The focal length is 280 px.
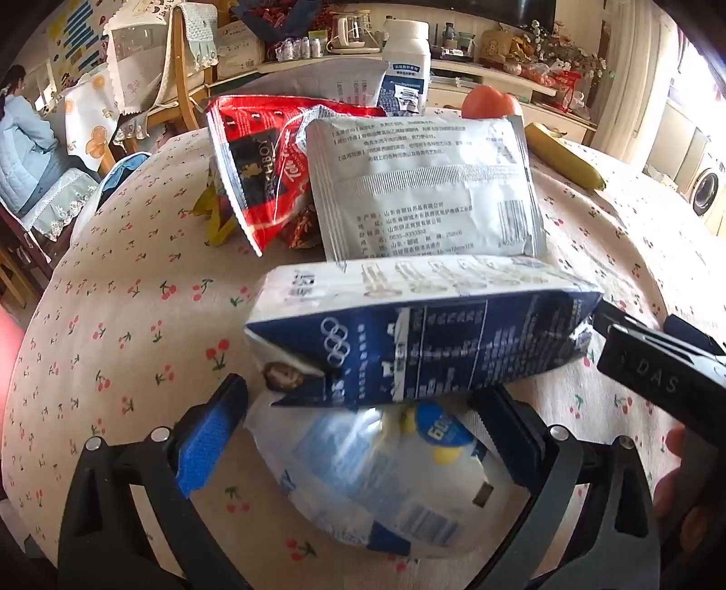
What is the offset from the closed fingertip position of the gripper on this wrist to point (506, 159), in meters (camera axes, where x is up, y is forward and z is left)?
(0.115, 0.002, -0.087)

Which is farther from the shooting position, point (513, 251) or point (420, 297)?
point (513, 251)

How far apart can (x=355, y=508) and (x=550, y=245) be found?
0.647 ft

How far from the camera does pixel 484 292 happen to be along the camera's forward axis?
0.075 m

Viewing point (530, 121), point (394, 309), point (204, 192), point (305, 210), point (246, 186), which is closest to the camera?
point (394, 309)

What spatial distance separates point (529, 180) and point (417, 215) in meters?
0.091

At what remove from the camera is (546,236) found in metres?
0.168

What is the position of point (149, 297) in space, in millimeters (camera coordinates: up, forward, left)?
(0, 145, 138)

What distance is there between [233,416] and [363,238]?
97 mm

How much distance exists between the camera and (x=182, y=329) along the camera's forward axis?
0.432ft

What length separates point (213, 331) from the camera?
0.431 feet

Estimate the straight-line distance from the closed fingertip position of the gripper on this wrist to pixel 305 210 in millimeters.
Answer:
85

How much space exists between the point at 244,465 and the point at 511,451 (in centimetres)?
10.2

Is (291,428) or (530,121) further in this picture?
(530,121)

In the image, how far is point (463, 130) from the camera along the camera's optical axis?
123 millimetres

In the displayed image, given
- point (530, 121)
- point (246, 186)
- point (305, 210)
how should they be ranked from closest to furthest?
point (246, 186)
point (305, 210)
point (530, 121)

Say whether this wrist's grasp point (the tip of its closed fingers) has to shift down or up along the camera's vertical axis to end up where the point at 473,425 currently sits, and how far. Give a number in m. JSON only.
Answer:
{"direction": "down", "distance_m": 0.020}

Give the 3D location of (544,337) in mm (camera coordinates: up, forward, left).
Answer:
(-15, 82, -66)

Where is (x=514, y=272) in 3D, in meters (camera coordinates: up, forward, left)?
(0.009, 0.096, -0.060)

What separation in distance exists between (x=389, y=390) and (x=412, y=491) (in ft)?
0.110

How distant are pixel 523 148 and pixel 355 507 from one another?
0.688 feet

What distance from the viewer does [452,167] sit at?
4.92 inches

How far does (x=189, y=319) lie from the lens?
0.135m

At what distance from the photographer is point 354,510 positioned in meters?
0.067

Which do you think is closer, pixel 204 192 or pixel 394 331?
pixel 394 331

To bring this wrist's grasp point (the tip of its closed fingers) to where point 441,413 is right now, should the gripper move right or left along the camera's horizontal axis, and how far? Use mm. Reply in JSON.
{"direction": "right", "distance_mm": 29}

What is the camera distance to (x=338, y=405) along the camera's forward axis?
0.266 ft
